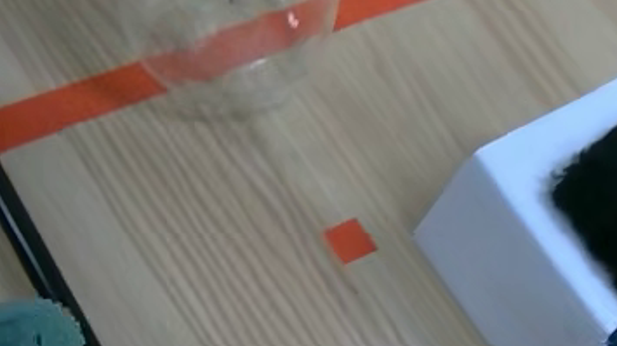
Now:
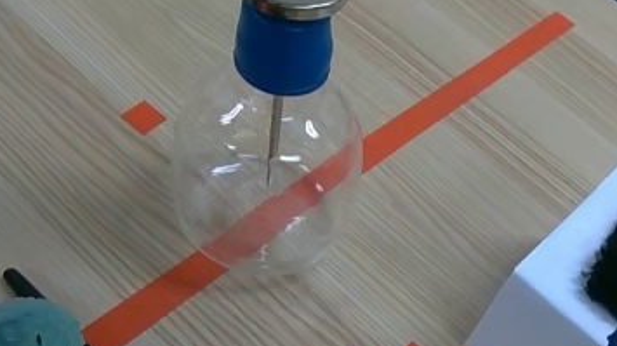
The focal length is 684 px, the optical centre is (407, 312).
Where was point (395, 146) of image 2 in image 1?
[395, 5]
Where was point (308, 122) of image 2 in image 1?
out of view
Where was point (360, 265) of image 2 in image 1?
[320, 122]
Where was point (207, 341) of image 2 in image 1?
[124, 161]
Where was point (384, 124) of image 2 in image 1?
out of view
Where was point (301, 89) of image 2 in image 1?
out of view
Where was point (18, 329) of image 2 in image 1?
on the gripper
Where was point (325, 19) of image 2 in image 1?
out of view
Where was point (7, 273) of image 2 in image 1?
out of view
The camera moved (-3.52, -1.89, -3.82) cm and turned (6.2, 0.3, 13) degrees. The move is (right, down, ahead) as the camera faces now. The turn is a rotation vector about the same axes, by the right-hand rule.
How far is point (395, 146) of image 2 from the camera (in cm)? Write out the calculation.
In image 1: (395, 5)
Lens distortion: small
Corrected for the turn = (395, 5) rotated by (-6.2, -0.3, -13) degrees = (334, 100)
Shift in x = 334 - 395 = -61 px
Pixels from centre = 334 - 407 = -73 px
Depth = (focal length × move right - pixels from centre × move ahead) / shift = (684 × (-3.52) - (-73) × (-3.82)) / (-61) = (-2407.68 - 278.86) / (-61) = -2686.54 / (-61) = 44.0 cm
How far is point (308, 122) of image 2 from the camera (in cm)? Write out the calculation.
In image 1: out of view, so can't triangulate
Depth by eye ≈ 30.1 cm
